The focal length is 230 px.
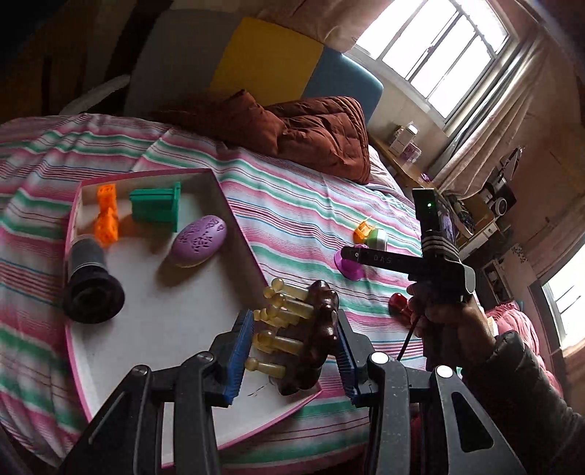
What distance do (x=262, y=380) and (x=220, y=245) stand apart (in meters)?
0.142

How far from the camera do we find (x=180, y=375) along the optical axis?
62mm

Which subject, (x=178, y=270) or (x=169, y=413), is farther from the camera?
(x=178, y=270)

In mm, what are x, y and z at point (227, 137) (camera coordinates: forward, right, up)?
(382, -122, 231)

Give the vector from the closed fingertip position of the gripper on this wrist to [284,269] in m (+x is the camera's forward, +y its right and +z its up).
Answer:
(0.145, -0.008, 0.018)

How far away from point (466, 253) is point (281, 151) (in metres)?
2.391

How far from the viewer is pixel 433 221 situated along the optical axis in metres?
0.200

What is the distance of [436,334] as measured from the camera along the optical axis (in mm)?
201

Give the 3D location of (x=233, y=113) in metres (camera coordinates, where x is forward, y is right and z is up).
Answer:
(0.343, -0.105, 0.262)

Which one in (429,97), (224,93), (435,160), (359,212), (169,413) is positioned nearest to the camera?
(169,413)

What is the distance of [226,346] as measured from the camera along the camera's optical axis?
8.3 centimetres

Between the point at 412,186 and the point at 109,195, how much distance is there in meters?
1.158

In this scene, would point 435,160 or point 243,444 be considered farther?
point 435,160

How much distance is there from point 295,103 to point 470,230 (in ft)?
5.845

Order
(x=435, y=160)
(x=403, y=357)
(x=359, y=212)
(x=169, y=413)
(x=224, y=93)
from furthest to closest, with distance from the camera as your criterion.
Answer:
(x=435, y=160) > (x=224, y=93) > (x=359, y=212) > (x=403, y=357) > (x=169, y=413)

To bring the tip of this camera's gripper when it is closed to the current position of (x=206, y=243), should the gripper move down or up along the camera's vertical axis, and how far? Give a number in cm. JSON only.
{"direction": "up", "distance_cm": 4.7}

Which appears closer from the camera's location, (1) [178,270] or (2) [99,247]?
(2) [99,247]

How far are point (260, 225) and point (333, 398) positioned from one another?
0.226m

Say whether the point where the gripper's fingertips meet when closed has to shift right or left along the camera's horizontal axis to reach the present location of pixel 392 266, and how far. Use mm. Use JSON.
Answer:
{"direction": "right", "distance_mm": 106}

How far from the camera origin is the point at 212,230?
0.726 feet

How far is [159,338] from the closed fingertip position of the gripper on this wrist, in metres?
0.123

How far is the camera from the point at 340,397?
0.199 metres

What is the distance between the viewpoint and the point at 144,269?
0.619 feet

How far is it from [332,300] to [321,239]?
0.252m

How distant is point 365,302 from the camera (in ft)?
1.020

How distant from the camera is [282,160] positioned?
1.472ft

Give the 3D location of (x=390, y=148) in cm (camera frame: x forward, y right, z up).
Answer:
(109.4, 57.2, 61.7)
